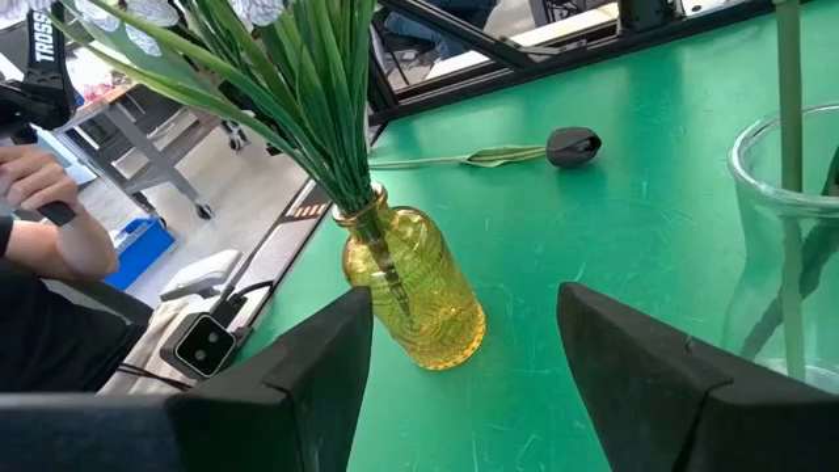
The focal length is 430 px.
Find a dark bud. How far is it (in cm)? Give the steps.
Position in the image: (573, 146)
Edge pixels: (546, 148), (599, 148)
Apparent size = 599 - 546 = 53 px
Physical size ~ 4.4 cm
Depth = focal length * physical size / apparent size = 430 * 4.4 / 53 = 35.7 cm
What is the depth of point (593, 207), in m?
0.34
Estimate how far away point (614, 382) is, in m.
0.08
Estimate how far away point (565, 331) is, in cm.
9.9
